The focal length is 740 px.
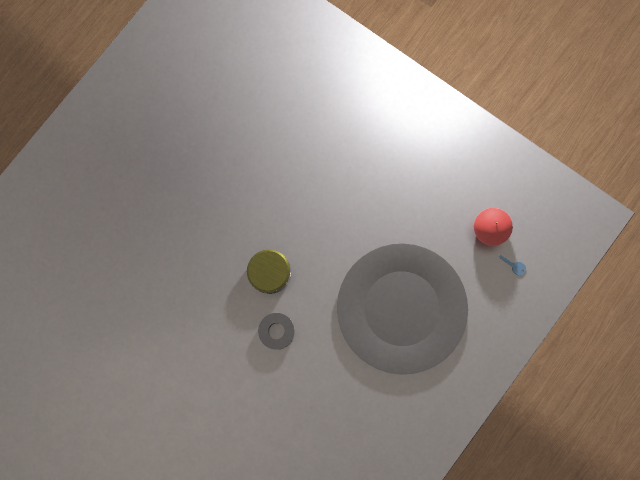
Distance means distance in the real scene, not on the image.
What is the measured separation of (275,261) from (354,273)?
0.157m

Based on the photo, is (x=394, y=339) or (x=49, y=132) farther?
(x=49, y=132)

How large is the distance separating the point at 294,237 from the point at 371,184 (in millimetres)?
189

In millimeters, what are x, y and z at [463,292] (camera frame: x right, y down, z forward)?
(278, 102, 1424)

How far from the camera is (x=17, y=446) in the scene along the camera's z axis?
143.4 cm

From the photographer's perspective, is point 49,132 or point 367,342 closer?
point 367,342

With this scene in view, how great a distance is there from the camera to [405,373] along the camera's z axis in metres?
1.404

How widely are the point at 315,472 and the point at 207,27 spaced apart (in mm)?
937

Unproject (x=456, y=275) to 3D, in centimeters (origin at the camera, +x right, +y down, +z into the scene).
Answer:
(26.6, 6.9, 143.0)

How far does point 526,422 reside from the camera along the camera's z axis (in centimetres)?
215.7

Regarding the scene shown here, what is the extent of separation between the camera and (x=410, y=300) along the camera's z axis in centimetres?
143.8

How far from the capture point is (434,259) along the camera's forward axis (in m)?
1.439

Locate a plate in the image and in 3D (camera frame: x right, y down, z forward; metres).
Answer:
[402,309], at (0.161, 0.136, 1.436)

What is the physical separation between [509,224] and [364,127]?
1.158ft

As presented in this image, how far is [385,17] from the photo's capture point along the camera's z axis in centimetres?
239.1

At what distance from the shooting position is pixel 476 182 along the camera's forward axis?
147.5 centimetres

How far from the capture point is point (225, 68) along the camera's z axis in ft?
5.063
